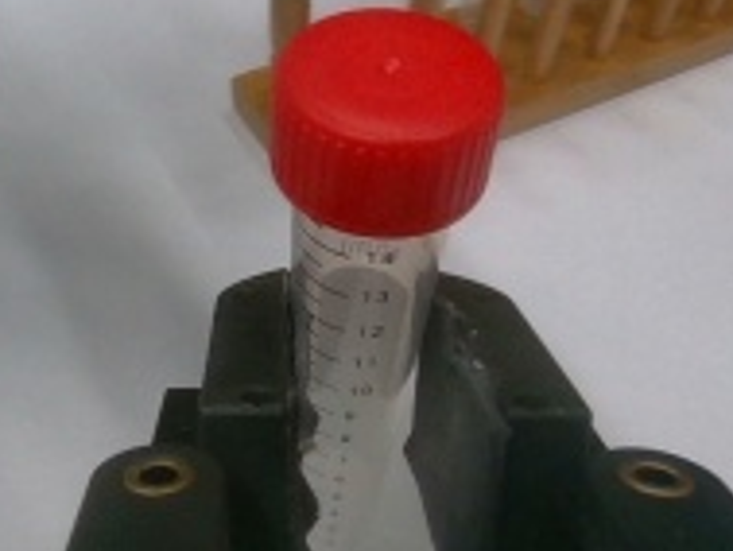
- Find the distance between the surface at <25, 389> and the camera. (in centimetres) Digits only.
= 24.5
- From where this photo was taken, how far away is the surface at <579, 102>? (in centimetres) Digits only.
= 34.7
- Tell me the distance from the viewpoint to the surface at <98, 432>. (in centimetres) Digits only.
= 23.9
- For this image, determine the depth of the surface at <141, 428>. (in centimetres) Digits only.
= 24.0
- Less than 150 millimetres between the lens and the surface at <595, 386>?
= no
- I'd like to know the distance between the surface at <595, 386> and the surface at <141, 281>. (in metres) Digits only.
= 0.148
